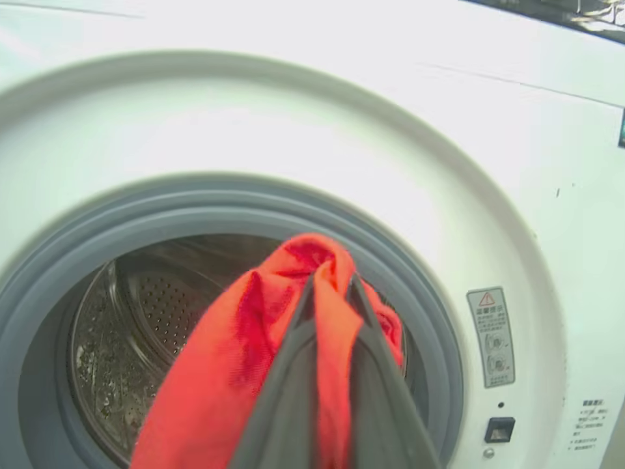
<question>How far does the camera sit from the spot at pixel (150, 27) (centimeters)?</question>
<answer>16.1 cm</answer>
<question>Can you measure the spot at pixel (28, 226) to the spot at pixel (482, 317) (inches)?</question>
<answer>10.9 in</answer>
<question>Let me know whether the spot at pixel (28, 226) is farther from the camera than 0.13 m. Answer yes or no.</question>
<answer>Yes</answer>
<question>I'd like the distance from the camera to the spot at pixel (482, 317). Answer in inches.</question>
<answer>7.8 in</answer>
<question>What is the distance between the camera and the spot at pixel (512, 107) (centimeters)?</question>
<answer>15.9 cm</answer>
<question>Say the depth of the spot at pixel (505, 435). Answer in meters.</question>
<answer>0.216 m</answer>
